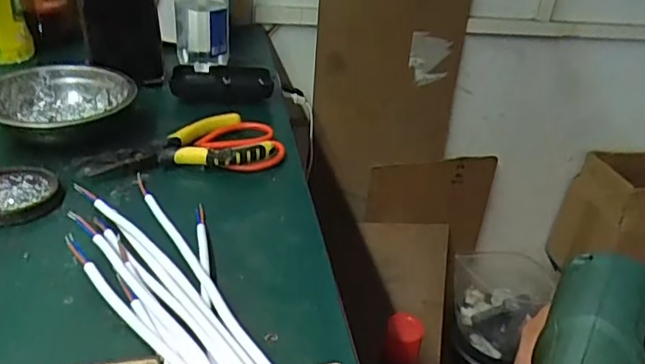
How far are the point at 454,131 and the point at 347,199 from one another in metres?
0.21

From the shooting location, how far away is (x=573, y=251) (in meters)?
1.04

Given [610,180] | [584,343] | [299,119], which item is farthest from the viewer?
[610,180]

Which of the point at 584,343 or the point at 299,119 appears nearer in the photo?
the point at 584,343

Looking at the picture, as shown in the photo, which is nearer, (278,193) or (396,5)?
(278,193)

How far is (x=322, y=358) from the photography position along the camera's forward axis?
0.32 meters

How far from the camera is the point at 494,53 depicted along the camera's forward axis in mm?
768

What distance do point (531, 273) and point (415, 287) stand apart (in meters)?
0.25

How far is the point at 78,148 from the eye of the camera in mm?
480

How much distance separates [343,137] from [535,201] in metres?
0.39

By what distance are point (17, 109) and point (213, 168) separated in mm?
194

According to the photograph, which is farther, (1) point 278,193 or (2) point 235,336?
(1) point 278,193

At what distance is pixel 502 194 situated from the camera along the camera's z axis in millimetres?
988

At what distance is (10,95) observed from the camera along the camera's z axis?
50.7cm

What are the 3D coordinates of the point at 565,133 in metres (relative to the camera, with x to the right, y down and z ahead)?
(0.413, -0.082, 0.909)

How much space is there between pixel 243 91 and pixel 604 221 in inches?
29.85

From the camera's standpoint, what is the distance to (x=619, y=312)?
0.691 ft

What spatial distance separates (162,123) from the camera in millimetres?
537

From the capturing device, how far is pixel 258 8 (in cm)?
71.3

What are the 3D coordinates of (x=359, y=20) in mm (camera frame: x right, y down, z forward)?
(49, -210, 710)

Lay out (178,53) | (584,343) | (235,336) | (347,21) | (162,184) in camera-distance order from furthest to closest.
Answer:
(347,21)
(178,53)
(162,184)
(235,336)
(584,343)

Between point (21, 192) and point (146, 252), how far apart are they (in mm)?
131

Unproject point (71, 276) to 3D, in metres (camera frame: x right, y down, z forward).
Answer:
(-0.161, 0.061, 0.361)
